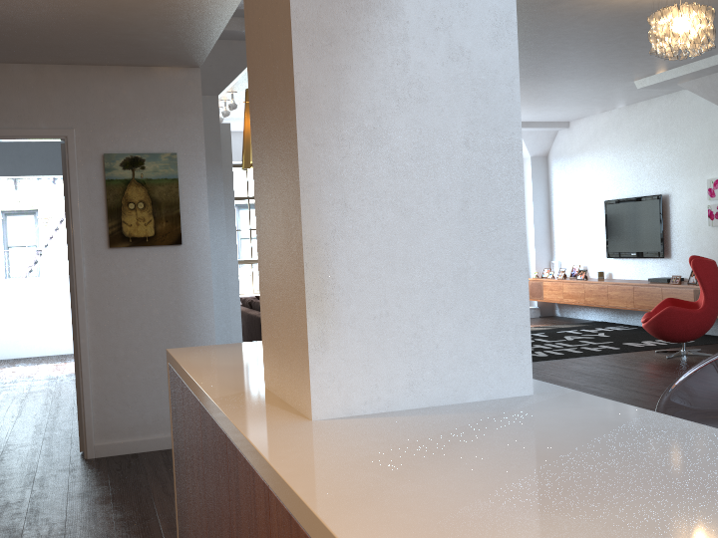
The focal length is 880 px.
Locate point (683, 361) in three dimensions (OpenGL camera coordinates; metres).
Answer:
(3.15, -0.90, -8.40)

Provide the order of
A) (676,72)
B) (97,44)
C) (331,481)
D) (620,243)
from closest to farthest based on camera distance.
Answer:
(331,481) < (97,44) < (676,72) < (620,243)

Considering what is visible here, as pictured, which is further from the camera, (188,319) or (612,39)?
(612,39)

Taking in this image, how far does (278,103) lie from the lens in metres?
2.30

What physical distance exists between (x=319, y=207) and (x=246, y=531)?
0.78 metres

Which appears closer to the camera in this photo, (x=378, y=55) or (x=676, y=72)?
(x=378, y=55)

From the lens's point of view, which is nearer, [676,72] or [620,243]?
[676,72]

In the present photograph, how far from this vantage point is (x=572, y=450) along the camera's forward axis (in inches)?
66.4

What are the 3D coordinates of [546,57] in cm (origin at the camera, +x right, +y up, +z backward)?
(180, 203, -839)

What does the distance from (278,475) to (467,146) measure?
39.7 inches

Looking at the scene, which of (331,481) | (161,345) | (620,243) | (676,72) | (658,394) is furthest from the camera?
(620,243)

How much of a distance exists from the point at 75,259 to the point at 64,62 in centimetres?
123

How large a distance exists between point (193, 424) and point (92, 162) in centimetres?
316

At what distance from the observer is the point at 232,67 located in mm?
7071

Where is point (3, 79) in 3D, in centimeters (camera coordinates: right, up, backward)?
(-218, 117, -559)

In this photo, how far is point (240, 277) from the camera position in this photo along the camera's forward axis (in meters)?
13.2

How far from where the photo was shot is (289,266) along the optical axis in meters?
2.28

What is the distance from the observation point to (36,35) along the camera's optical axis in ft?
16.2

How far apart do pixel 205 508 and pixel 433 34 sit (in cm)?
165

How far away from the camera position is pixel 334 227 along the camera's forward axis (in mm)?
2153

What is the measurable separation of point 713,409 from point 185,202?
14.1 ft

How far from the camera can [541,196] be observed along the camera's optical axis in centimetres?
1391

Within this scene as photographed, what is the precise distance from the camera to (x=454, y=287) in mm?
2246
